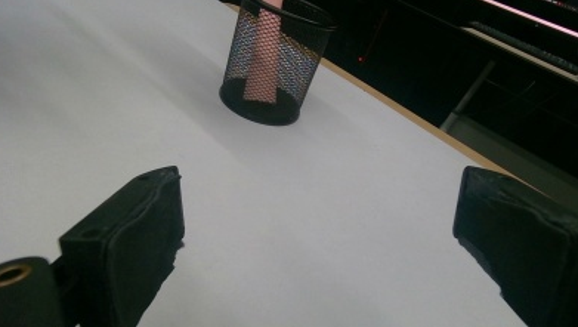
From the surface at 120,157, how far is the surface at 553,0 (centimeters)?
164.9 centimeters
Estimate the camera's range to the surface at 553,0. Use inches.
48.2 inches
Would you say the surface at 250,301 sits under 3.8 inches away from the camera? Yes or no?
no
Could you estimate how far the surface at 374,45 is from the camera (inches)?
70.5 inches
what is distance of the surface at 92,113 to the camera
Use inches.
9.1 inches
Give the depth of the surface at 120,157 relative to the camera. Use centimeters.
20.6 centimeters
